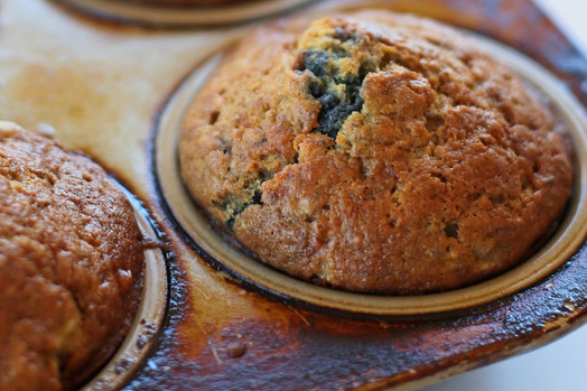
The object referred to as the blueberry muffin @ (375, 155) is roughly 6.6 centimeters long.
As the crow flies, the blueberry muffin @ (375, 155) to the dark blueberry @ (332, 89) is 1.4 centimeters.
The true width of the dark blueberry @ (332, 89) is 1.5 centimeters.
